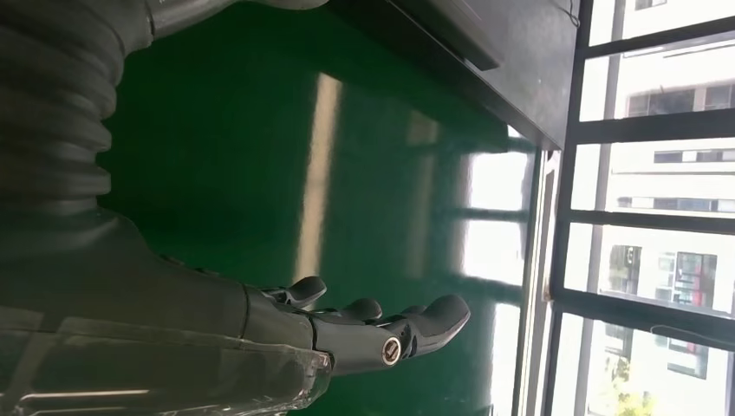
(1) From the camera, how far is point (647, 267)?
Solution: 2.25 meters
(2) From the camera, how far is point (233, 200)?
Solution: 0.26 meters
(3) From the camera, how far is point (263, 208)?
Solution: 0.28 meters
